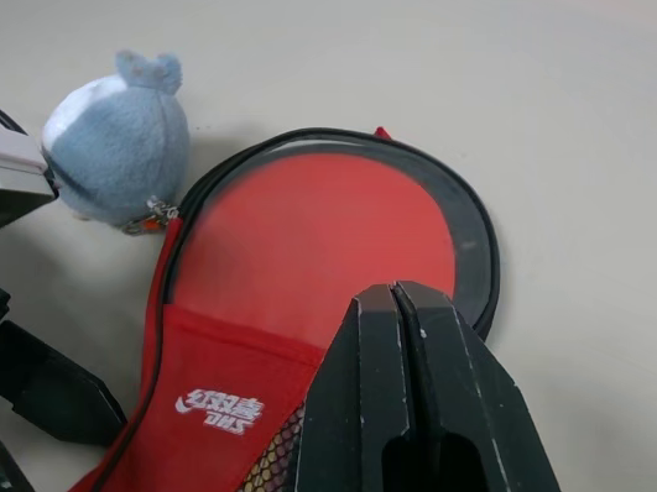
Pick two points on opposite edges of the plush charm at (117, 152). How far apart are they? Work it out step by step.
True size ≈ 7.6 cm
Endpoints: (108, 77), (126, 224)
Size in pixels = sqrt((126 - 108)^2 + (224 - 77)^2) = 148 px
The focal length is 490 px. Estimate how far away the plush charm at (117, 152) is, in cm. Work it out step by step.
Depth = focal length * true size / size in pixels = 490 * 7.6 / 148 = 25.2 cm
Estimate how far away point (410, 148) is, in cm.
28.8
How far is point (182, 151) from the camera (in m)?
0.263
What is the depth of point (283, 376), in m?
0.207
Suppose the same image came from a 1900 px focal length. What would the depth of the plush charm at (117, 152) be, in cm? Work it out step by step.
Depth = focal length * true size / size in pixels = 1900 * 7.6 / 148 = 97.6 cm
